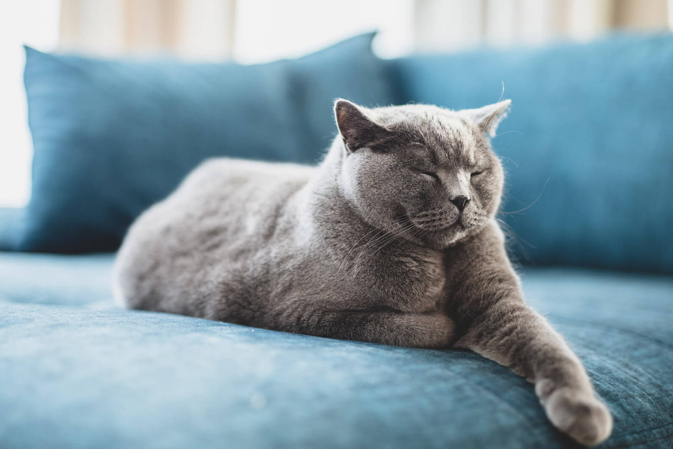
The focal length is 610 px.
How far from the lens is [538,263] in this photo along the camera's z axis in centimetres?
182

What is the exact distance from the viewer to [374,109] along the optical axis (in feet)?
3.58

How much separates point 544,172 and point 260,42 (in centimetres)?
140

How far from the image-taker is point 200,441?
1.68 ft

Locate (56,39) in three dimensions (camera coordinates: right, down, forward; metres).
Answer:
(-0.99, -0.65, 2.17)

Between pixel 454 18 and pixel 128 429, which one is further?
pixel 454 18

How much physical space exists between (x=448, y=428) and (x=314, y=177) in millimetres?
598

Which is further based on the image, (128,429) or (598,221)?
(598,221)

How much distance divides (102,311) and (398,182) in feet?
1.75

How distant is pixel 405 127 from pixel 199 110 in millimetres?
940

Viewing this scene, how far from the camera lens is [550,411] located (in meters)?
0.69

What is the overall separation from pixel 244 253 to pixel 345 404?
0.52m

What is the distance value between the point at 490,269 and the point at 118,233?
114cm

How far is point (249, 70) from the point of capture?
187 centimetres

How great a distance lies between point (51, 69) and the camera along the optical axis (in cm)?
169

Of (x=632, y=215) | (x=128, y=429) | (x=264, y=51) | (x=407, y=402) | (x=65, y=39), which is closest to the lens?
(x=128, y=429)

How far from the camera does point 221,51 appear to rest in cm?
246

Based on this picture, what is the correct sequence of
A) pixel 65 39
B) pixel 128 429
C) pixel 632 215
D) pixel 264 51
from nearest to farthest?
1. pixel 128 429
2. pixel 632 215
3. pixel 65 39
4. pixel 264 51

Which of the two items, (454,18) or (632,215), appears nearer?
(632,215)

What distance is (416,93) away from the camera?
197 centimetres

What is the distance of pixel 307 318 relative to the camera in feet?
3.07

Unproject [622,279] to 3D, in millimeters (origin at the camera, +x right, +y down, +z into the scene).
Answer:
(767, 147, 1621)

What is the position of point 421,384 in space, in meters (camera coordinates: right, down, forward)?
(0.10, 0.18, 0.68)
